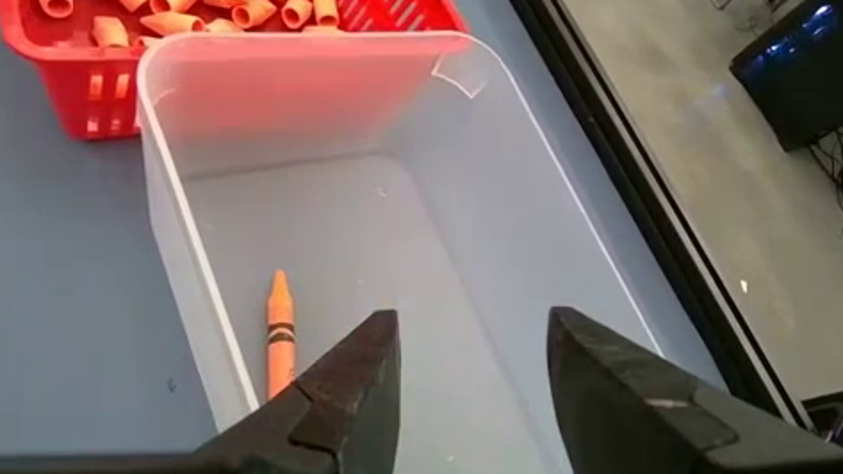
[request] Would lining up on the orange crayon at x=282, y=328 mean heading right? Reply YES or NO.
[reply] NO
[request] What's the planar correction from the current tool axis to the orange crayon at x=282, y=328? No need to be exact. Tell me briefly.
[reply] Move 6 cm to the left and 4 cm down.
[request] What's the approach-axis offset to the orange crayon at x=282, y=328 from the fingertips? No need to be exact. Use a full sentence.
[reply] For the fingertips to be even with the orange crayon at x=282, y=328, the arm must advance 7 cm.
